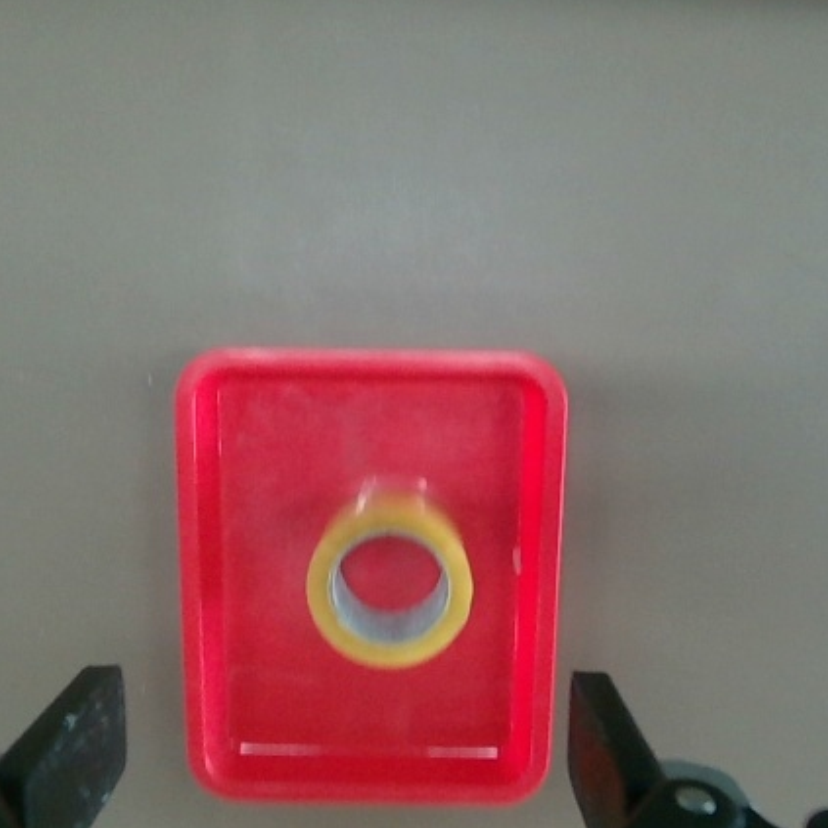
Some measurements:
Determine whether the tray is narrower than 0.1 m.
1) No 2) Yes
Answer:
1) No
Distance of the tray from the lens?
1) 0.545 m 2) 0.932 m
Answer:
1) 0.545 m
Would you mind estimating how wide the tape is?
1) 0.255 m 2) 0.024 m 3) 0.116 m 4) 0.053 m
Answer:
3) 0.116 m
